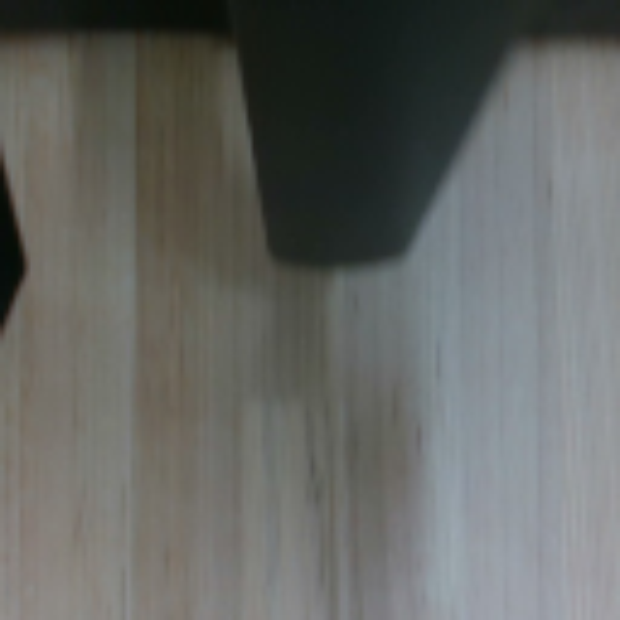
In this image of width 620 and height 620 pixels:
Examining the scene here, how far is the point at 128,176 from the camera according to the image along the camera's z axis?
0.616ft

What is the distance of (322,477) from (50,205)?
10.5cm

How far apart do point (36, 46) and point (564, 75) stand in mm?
166

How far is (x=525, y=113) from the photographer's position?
18.9 centimetres

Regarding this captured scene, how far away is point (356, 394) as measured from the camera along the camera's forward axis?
0.605ft

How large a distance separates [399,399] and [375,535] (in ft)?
0.10

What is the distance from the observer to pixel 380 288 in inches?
7.33

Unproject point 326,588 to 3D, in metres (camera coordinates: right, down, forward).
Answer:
(0.005, 0.063, 0.181)

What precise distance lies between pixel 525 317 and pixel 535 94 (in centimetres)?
5.3

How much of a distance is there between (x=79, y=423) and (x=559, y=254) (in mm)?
153

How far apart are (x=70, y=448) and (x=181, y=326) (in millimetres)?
43

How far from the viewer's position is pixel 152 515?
0.18 m

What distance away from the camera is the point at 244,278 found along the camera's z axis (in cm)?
18.6

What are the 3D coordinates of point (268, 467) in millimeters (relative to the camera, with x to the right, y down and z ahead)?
(-13, 36, 183)

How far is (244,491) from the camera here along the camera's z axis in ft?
0.60

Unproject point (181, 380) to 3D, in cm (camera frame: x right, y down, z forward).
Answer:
(-4.0, 1.7, 18.4)

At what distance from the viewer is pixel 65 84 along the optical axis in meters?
0.19

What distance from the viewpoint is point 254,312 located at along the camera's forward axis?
18.6 cm
